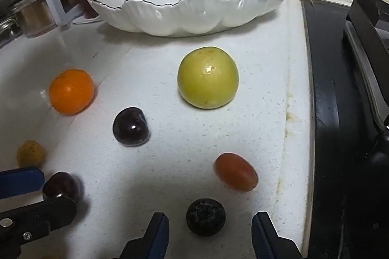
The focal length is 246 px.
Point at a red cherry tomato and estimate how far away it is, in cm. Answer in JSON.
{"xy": [236, 172], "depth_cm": 14.6}
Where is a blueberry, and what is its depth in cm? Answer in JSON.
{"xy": [205, 217], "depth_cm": 13.0}
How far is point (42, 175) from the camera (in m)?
0.14
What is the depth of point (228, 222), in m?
0.14
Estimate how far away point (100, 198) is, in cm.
15.7
